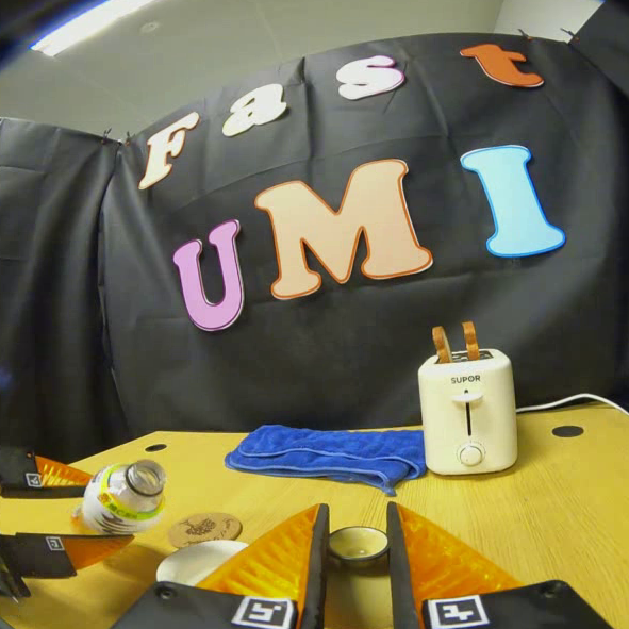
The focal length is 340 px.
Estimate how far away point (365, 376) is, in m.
0.786
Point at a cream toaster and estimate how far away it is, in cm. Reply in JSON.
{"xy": [467, 413], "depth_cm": 40.6}
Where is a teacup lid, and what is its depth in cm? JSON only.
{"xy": [358, 551], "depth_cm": 11.5}
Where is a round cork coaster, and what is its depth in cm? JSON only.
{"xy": [204, 527], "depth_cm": 33.9}
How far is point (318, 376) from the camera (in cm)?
81.1
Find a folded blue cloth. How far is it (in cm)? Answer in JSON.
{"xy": [327, 451], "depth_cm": 51.7}
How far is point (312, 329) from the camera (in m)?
0.799
